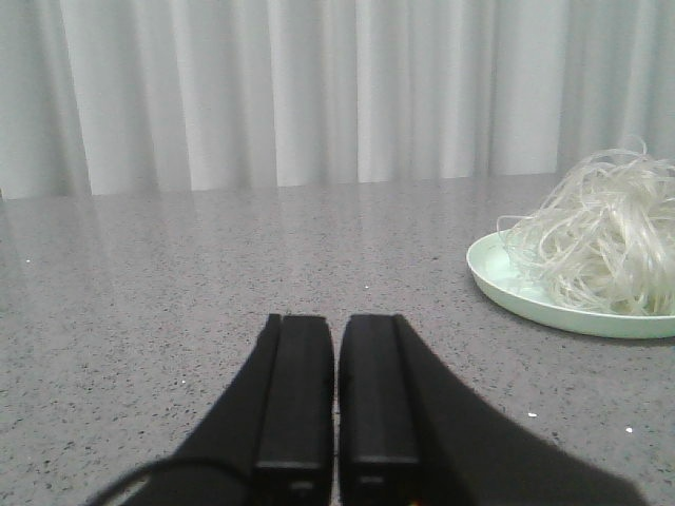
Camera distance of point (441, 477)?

~6.8 cm

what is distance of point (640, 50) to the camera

~75.7 cm

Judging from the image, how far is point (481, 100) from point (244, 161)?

~38.1 cm

